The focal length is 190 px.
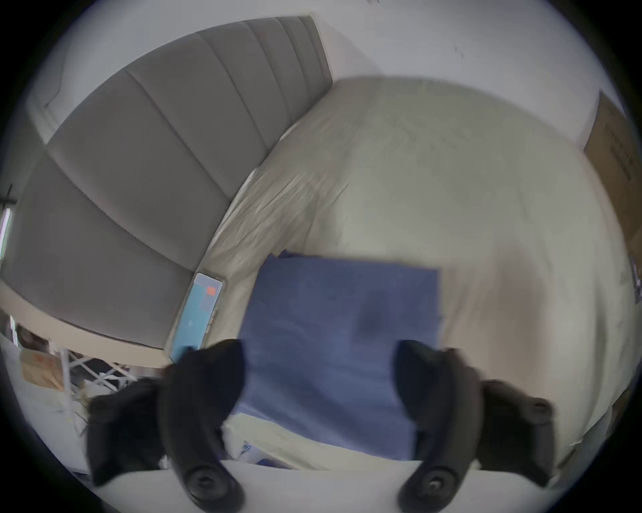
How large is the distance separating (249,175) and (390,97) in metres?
0.502

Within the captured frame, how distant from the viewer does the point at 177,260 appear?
0.833ft

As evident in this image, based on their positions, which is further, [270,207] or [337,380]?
[270,207]

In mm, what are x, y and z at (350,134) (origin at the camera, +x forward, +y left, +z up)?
(363, -64, 275)

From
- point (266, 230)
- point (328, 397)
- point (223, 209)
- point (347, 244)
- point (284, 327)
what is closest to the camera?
point (328, 397)

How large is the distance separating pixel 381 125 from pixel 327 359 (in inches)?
18.56

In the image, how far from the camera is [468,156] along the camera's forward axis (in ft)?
0.883

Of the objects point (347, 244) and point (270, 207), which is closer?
point (347, 244)

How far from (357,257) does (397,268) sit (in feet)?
0.174

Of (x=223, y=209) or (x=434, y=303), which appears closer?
(x=434, y=303)

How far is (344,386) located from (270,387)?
0.271ft

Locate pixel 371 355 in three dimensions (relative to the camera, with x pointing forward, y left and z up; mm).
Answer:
(170, -50, -99)

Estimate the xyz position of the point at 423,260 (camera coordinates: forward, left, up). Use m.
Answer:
(0.215, -0.128, -0.004)

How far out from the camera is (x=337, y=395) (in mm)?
164

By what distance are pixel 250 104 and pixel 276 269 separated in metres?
0.362

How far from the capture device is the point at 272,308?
21.8cm

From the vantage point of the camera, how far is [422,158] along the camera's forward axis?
0.288 meters

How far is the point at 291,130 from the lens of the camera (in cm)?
43.6

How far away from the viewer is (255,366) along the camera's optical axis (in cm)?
19.1

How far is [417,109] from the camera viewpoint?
1.225 feet

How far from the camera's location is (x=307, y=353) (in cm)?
18.9

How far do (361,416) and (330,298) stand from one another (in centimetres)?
13.6

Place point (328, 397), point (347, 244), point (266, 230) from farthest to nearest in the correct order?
point (266, 230)
point (347, 244)
point (328, 397)
